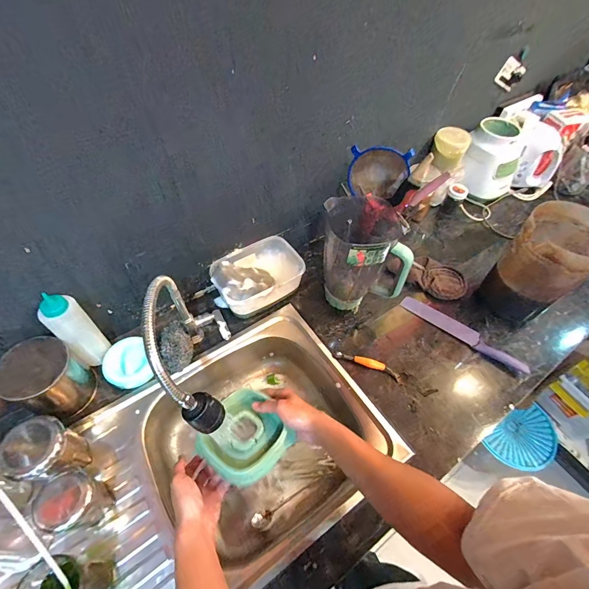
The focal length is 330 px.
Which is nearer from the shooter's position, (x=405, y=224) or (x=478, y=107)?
(x=405, y=224)

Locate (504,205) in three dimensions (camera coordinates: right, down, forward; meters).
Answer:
(0.707, -0.301, 1.115)

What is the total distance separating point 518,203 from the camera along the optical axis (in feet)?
3.527

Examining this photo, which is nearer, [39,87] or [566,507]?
[566,507]

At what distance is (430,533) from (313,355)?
0.375 m

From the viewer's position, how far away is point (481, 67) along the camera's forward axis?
0.872 meters

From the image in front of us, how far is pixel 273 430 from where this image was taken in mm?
557

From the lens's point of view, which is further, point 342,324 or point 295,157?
point 342,324

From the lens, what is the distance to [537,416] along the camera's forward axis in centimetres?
127.1

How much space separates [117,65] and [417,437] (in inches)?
29.85

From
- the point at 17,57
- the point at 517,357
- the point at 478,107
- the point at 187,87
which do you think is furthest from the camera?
the point at 478,107

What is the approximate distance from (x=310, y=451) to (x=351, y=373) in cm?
17.5

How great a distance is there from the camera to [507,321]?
0.786m

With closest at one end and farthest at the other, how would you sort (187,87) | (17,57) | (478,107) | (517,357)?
(17,57) → (187,87) → (517,357) → (478,107)

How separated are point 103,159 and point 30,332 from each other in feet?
1.084

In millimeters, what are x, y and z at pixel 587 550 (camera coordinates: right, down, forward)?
(207, 181, 234)

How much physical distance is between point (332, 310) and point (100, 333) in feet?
1.648

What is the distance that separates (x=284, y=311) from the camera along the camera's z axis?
2.554 ft

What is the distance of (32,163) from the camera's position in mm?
450

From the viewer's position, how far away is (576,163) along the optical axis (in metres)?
1.040

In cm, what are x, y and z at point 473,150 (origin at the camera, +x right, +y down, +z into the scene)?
(52.8, -42.5, 97.6)

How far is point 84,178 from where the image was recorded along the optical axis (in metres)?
0.487

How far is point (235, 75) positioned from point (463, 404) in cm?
72.7
